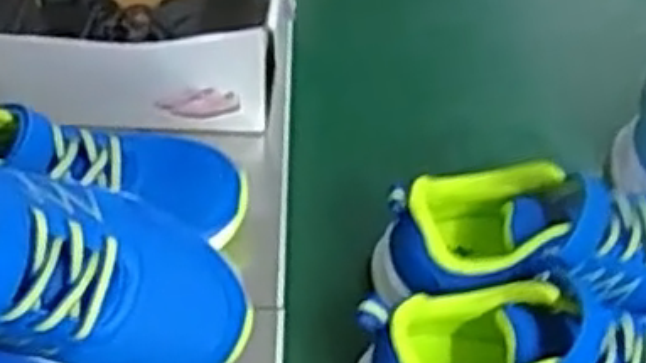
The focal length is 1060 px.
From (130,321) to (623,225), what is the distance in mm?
270

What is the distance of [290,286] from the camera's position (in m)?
0.647

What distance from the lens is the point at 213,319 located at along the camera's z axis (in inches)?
17.94

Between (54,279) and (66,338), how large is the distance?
0.025 m

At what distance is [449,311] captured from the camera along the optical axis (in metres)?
0.540

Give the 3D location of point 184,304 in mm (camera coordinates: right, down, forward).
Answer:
(-58, 52, 450)

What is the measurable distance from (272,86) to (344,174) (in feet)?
0.362

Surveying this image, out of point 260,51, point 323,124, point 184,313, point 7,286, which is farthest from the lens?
point 323,124

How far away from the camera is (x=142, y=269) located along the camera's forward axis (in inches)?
17.47

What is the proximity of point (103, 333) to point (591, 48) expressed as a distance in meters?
0.420

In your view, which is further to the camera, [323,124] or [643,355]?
[323,124]

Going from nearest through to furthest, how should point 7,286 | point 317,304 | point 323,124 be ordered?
point 7,286, point 317,304, point 323,124

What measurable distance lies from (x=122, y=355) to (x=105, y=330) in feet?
0.045

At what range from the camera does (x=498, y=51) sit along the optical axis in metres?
0.736

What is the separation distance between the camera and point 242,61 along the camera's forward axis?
0.580m

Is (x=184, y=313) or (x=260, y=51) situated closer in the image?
(x=184, y=313)

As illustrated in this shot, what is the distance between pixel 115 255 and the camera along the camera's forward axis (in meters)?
0.439

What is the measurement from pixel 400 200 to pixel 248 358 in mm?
128

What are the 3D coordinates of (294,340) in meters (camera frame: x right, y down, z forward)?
(-0.017, 0.093, 0.624)

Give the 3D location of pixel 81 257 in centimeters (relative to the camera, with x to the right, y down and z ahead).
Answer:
(-9.7, 3.1, 43.2)

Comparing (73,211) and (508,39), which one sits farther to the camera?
(508,39)

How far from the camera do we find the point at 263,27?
565mm

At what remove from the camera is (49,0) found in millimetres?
661
